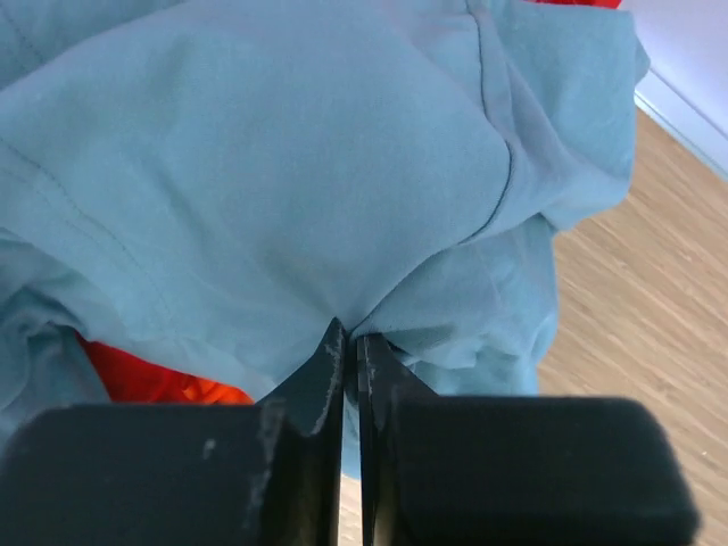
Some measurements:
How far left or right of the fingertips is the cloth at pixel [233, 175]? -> left 4 centimeters
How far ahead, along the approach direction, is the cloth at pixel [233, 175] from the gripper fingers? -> approx. 4 centimeters
